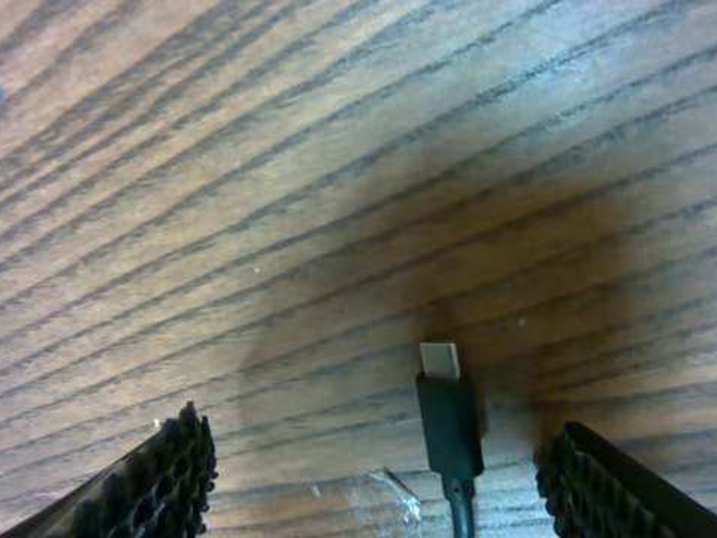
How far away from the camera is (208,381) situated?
0.390ft

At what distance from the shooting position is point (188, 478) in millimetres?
83

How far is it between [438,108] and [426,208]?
1.9cm

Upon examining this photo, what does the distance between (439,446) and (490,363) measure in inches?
0.77

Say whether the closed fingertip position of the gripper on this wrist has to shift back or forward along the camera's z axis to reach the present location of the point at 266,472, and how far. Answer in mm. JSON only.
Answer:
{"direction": "forward", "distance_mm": 24}

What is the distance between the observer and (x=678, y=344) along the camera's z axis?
8.7 centimetres

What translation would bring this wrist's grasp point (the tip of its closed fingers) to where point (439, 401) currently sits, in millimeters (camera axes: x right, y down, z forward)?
(10, -8, 2)

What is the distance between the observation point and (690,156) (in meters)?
0.081

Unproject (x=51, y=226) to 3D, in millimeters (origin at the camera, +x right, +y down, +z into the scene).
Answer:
(-75, -11, 124)

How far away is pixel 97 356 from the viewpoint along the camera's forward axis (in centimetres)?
12.7

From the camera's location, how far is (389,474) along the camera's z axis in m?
0.109

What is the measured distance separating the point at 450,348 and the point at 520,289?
0.060 ft

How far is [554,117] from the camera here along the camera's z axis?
0.285 ft

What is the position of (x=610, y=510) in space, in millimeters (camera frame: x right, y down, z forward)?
(38, 37, 71)

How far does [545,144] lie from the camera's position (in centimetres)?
8.8

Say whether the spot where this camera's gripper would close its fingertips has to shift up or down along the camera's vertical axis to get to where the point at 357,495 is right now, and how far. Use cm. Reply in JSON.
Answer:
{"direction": "down", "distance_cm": 1.8}

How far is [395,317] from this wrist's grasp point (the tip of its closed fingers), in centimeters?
2.5

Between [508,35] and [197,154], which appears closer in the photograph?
[508,35]

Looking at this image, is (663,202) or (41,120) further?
(41,120)

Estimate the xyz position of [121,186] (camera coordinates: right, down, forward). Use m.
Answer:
(-0.055, -0.019, 0.116)

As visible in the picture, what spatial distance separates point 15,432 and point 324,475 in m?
0.091

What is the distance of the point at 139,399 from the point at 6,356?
42mm

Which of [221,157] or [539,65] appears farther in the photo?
[221,157]

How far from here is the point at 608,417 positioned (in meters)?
0.093
